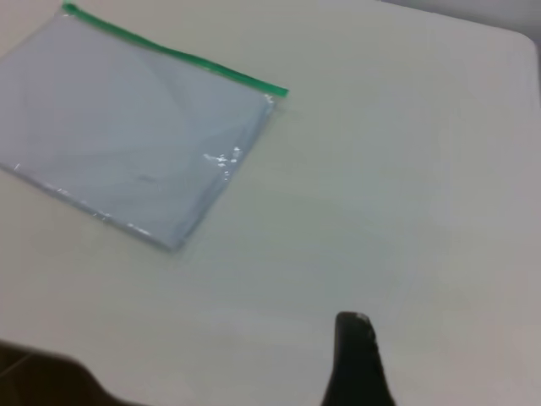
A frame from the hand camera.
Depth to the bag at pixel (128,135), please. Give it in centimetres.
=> I'd estimate 56.7 cm.
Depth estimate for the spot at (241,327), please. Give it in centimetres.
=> 46.9 cm or so.
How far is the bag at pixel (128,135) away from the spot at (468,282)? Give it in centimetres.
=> Best guess: 38.7 cm.
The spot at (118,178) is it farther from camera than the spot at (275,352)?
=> Yes.
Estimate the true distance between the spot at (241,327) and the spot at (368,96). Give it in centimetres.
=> My estimate is 32.9 cm.
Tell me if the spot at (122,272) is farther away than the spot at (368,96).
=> No.
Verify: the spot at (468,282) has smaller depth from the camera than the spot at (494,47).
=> Yes.
